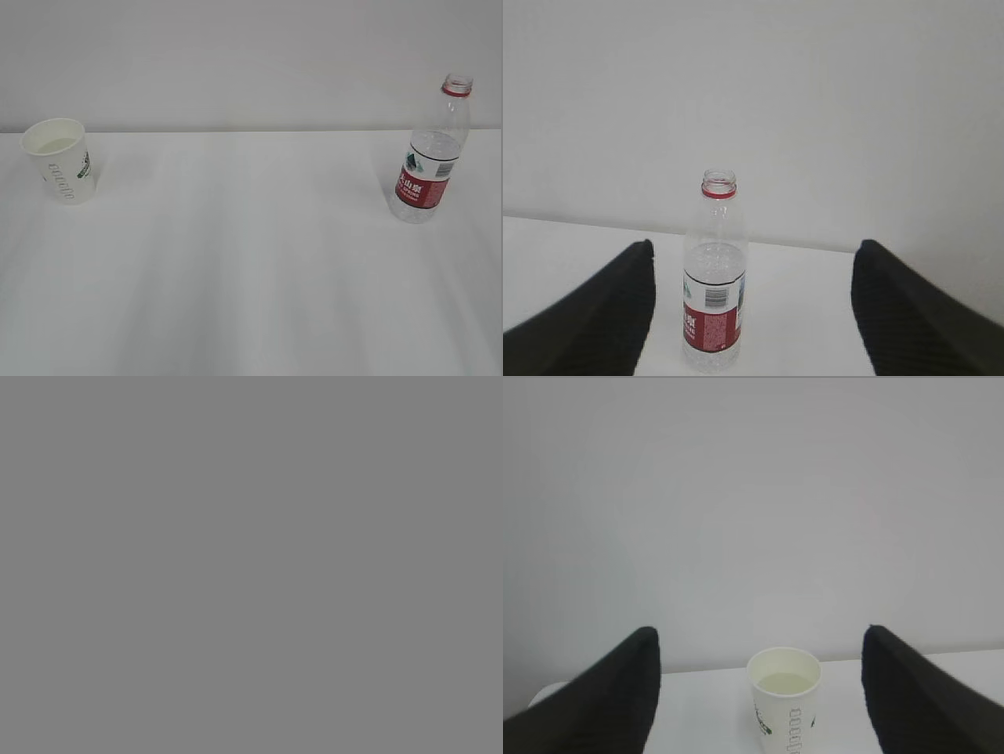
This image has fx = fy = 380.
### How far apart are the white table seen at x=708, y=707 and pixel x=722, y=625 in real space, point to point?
12.9 cm

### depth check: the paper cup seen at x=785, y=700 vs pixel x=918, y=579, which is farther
pixel x=918, y=579

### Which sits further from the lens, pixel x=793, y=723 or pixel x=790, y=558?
pixel x=790, y=558

